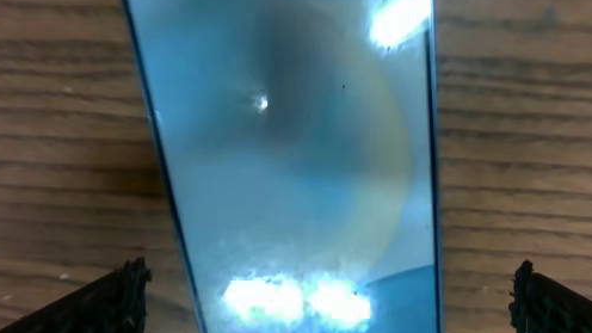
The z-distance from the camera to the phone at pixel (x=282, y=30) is 10.0 centimeters.
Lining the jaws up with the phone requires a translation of 1.2 centimeters left and 5.6 centimeters up.
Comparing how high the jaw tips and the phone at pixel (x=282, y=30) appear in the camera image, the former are lower.
